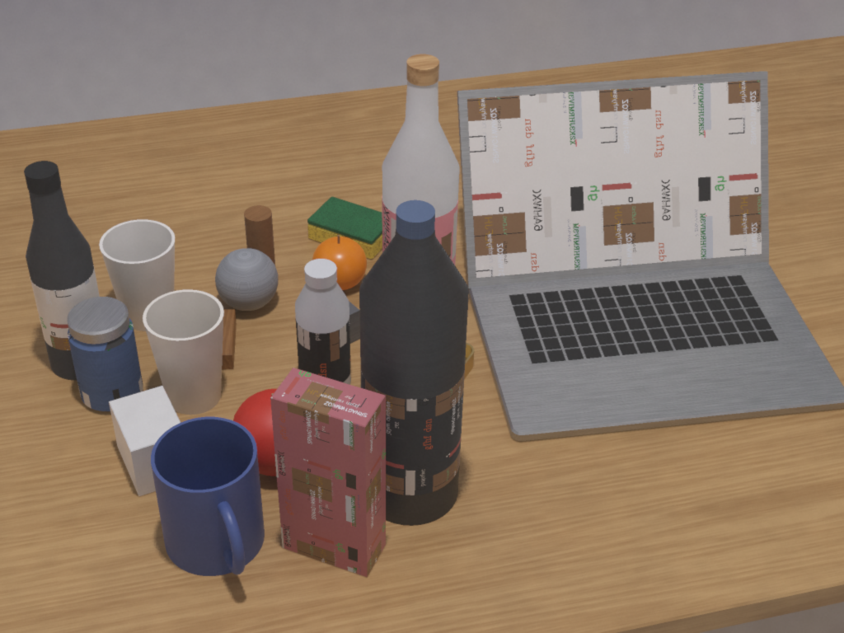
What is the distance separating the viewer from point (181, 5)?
3.48 metres

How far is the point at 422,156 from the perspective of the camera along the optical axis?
3.934 feet

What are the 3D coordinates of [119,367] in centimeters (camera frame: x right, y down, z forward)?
(-28.6, 4.8, 119.5)

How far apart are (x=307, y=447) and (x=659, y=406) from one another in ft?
1.30

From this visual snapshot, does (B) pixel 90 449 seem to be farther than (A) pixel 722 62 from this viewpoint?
No

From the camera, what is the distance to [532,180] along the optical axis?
53.57 inches

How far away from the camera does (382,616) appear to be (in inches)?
41.31

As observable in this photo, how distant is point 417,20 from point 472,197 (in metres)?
2.20

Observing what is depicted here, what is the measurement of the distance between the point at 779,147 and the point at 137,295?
33.42 inches

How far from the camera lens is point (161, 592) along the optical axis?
106.5 centimetres

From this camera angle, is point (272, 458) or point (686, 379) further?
point (686, 379)

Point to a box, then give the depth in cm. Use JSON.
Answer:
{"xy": [330, 470], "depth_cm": 101.2}

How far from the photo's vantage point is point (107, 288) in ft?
4.52

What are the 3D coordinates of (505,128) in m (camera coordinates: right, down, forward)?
(0.089, -0.200, 1.346)

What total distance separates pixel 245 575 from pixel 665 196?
24.75 inches

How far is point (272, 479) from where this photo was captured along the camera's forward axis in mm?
1166

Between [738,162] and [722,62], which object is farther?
[722,62]

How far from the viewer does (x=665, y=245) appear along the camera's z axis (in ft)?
4.58
